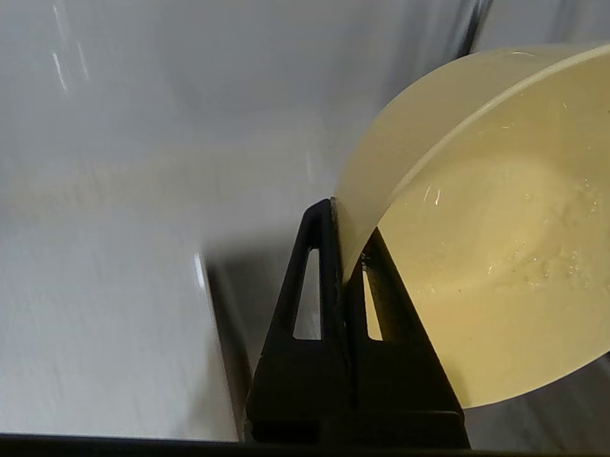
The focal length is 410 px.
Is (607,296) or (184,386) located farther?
(184,386)

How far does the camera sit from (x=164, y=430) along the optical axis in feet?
1.019

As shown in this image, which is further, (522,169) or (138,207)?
(138,207)

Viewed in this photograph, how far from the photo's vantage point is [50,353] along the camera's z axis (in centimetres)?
34.8

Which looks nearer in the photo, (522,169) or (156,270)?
(522,169)

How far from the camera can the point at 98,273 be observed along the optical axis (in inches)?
16.00

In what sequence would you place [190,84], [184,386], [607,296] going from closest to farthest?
[607,296] → [184,386] → [190,84]

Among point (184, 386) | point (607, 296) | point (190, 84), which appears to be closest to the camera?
point (607, 296)

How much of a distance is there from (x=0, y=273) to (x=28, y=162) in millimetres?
126

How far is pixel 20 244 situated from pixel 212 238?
0.668ft

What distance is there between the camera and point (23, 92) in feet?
1.297

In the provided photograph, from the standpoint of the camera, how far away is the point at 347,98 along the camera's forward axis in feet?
1.622

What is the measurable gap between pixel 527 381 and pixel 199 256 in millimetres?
336

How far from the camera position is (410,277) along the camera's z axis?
0.558 ft

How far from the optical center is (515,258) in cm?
16.9

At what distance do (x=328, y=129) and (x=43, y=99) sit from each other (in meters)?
0.312

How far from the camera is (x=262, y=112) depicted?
47.8 centimetres

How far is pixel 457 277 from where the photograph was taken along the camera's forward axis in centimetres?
17.2

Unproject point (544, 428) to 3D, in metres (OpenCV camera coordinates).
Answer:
(0.294, 0.246, 0.505)

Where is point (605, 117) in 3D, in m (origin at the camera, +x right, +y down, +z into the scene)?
(0.096, -0.035, 0.133)

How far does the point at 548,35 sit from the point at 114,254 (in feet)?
1.816

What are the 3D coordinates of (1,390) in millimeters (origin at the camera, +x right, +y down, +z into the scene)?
(-248, 133, 325)

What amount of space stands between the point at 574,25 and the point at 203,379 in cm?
56.8
